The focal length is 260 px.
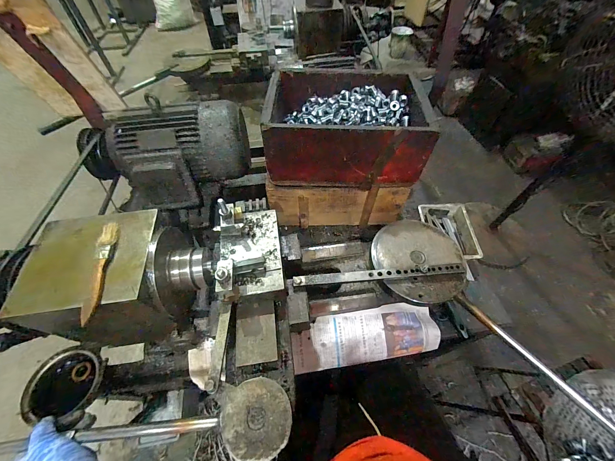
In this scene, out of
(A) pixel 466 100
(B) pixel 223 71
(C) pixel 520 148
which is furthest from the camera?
(A) pixel 466 100

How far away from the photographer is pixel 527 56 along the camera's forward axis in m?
1.633

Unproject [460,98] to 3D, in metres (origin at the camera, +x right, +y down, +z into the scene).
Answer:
(1.302, -1.121, 2.217)

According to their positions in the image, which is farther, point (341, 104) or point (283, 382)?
point (341, 104)

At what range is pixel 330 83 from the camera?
64.6 centimetres

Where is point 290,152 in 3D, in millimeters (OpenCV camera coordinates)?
(-35, -163, 547)

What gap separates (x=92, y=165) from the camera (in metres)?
0.628

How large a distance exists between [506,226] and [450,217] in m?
1.118

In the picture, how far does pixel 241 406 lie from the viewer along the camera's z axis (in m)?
0.378

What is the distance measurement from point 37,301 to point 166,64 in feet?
3.587

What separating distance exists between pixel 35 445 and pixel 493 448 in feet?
4.597

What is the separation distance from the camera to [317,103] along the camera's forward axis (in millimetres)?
653

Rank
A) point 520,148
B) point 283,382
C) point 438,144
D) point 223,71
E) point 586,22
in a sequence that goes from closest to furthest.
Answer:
point 283,382 → point 223,71 → point 586,22 → point 520,148 → point 438,144

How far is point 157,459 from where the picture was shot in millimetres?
1015

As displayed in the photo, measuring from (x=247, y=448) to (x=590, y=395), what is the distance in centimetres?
73.3

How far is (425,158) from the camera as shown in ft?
1.816

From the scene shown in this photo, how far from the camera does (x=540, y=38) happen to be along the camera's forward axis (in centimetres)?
153.9

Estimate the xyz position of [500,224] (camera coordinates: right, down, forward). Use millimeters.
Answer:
(1174, -34, 1587)

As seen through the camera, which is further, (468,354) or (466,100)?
(466,100)

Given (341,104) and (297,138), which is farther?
(341,104)

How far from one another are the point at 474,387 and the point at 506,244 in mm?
914

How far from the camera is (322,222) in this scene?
0.744m

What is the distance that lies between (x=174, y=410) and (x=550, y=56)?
2.349 meters
